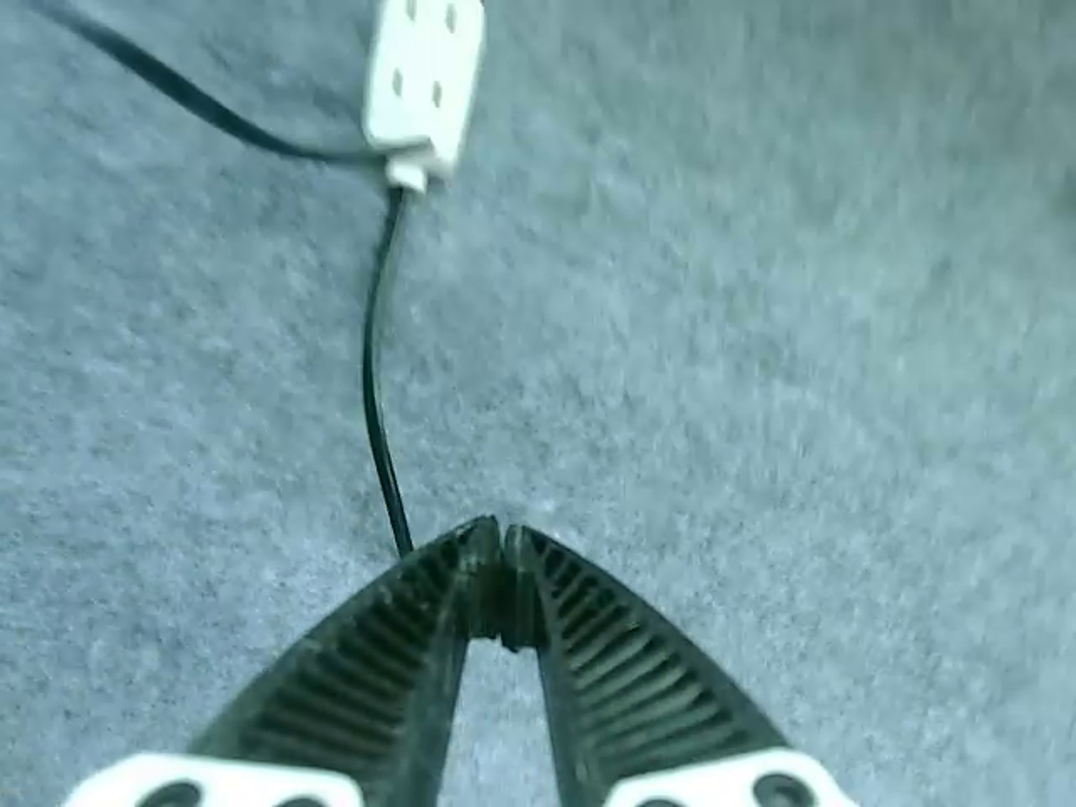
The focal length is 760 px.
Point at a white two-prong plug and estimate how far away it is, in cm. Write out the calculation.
Location: (427, 42)
Edges: (368, 82), (471, 99)
Span in the image = √((471 - 368)² + (99 - 82)²) = 104 px
Real span ≈ 3.1 cm
Distance = focal length × real span / span in the image = 760 × 3.1 / 104 = 22.7 cm
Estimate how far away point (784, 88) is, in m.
0.27
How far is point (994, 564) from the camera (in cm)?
29.3
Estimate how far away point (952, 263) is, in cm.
28.3
